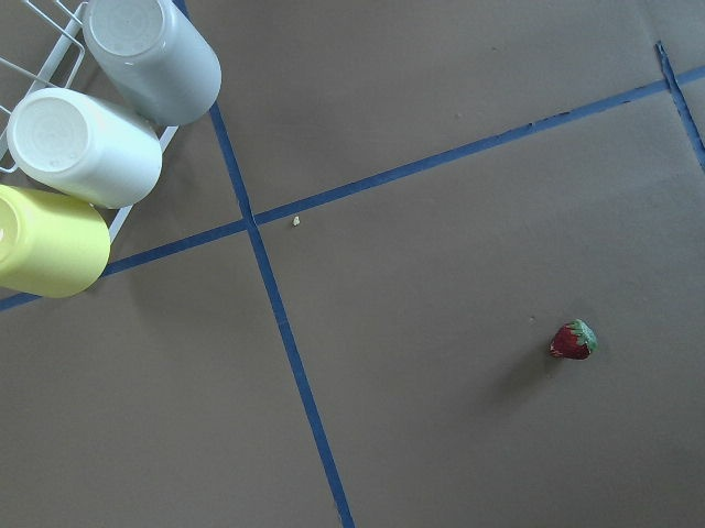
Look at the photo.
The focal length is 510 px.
From the spot at pixel [474, 174], how far is the spot at pixel [159, 416]?
A. 34.3 centimeters
B. 61.0 centimeters
C. 108.3 centimeters
A.
Can you tell how far the spot at pixel [474, 174] is from the camera?
A. 45.2 centimeters
B. 74.8 centimeters
A.
What's the distance from my viewpoint to the spot at pixel [687, 362]?
A. 43.7 centimeters
B. 29.6 centimeters
A.
